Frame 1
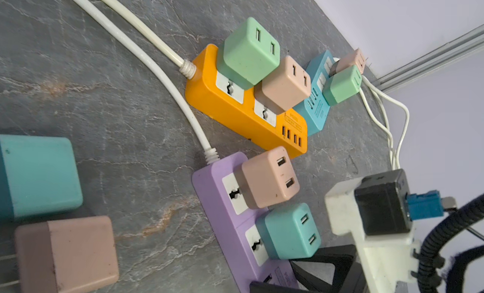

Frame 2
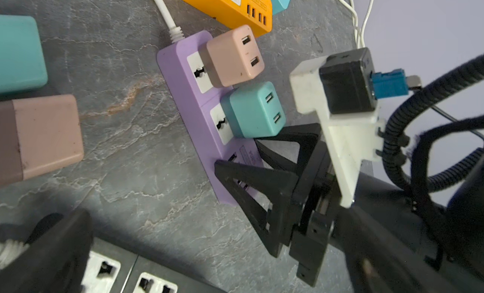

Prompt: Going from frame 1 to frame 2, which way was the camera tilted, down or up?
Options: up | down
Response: down

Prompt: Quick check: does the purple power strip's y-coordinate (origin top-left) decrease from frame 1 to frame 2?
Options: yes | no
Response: yes

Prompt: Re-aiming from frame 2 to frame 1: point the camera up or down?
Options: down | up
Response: up

